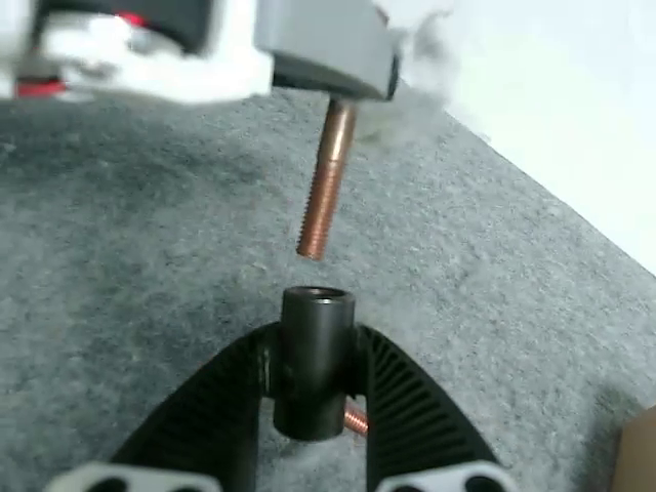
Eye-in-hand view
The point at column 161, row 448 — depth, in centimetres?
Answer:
7.9 centimetres
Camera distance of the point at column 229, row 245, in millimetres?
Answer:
248 millimetres
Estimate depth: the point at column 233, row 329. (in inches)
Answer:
8.5 inches
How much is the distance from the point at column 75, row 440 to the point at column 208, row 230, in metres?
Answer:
0.118 metres
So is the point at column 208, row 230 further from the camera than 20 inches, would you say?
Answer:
no
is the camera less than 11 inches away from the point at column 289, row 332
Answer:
yes
